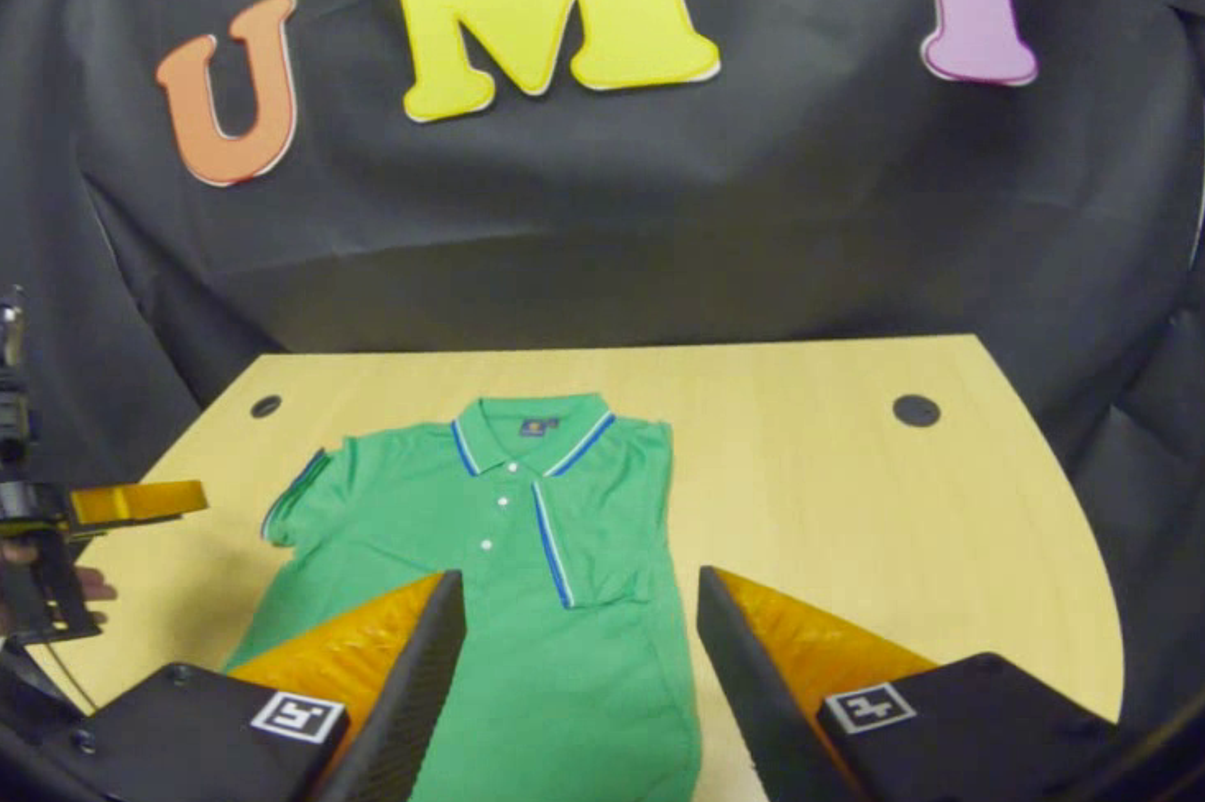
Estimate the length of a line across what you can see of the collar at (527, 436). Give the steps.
Real size ≈ 16.2 cm
Edges: (455, 439), (602, 433)
Apparent size = √((602 − 455)² + (439 − 433)²) = 147 px
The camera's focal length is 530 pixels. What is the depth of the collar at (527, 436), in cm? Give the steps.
Depth = focal length × real size / apparent size = 530 × 16.2 / 147 = 58.4 cm
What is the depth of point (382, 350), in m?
0.773
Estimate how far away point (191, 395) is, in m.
0.839
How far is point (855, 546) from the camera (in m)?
0.353
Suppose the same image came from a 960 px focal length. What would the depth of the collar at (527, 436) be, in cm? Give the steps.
Depth = focal length × real size / apparent size = 960 × 16.2 / 147 = 105.8 cm
